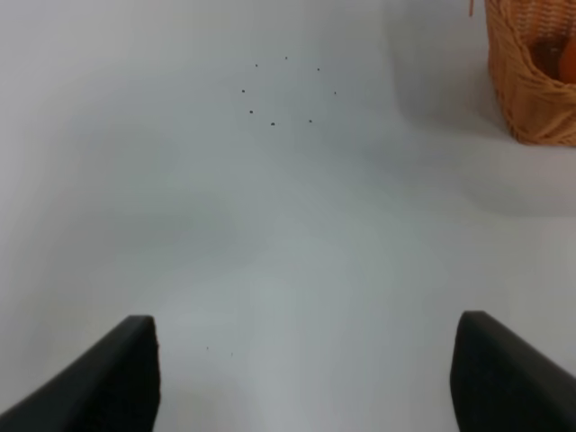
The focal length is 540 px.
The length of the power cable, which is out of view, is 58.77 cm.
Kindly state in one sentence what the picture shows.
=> The picture shows a largely empty light-coloured surface with a partly visible woven basket at the upper right and two dark gripper fingers at the bottom corners.
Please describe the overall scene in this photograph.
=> The photograph shows a mostly bare, pale grey surface with a small cluster of dark specks near the top. Part of a brown woven basket holding an orange-coloured item is visible in the upper right corner. Two dark, blurred shapes, likely the fingers of a gripper, appear at the lower left and lower right corners.
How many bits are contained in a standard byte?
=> Eight bits
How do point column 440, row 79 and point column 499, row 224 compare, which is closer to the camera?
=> point column 499, row 224
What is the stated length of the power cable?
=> 58.77 cm
